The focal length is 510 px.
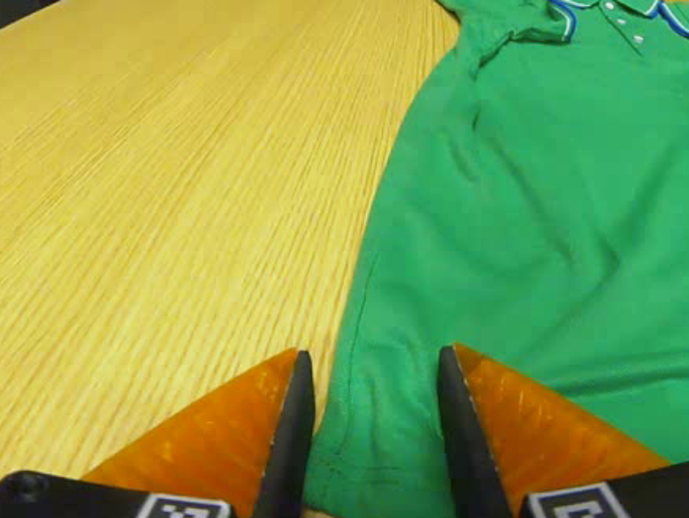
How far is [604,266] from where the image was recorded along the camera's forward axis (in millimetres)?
172

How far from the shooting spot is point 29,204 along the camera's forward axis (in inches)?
8.15

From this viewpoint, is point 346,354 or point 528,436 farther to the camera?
point 346,354

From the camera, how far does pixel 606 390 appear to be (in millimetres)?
136

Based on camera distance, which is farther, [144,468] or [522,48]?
[522,48]

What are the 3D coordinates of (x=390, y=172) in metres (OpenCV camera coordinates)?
(0.019, -0.041, 0.211)

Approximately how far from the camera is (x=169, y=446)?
92 mm

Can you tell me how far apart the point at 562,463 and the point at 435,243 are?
115 mm

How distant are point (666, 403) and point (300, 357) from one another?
11.0 centimetres

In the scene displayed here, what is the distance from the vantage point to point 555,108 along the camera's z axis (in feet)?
0.81

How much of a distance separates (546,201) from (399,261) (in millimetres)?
71

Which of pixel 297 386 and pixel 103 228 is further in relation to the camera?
pixel 103 228

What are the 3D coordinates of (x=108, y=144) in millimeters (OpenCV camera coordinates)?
(-126, -61, 240)

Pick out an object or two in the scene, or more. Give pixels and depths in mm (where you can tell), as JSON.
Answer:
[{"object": "light wood-grain counter", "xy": [59, 201], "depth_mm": 208}, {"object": "blue-and-white trimmed collar", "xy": [618, 11]}]

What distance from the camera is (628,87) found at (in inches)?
10.37

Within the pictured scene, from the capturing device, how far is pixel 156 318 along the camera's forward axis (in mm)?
166

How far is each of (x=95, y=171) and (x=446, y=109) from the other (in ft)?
0.60

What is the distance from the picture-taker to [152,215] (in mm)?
203
